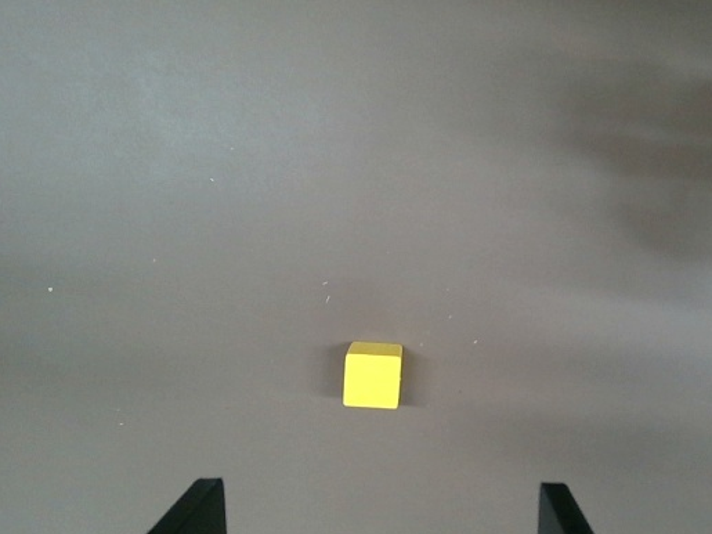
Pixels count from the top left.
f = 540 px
<question>I need the distance from the fingertips to the yellow block. A rough figure will do.</question>
<answer>about 0.31 metres</answer>
